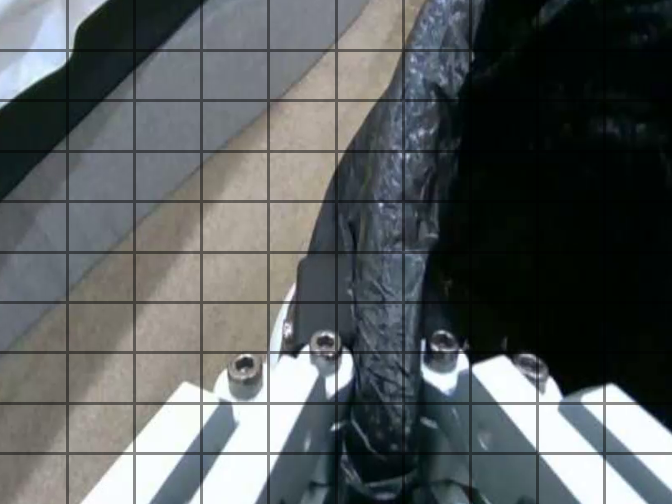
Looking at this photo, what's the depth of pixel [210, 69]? 579 mm
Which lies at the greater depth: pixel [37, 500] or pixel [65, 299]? pixel [65, 299]
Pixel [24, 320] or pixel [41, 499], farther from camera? pixel [24, 320]
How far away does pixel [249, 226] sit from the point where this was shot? 596 mm
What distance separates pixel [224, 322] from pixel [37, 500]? 238 mm
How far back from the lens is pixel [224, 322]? 519 mm
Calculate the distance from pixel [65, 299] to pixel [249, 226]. 255 mm
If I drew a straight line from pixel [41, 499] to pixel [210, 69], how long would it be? 448 mm
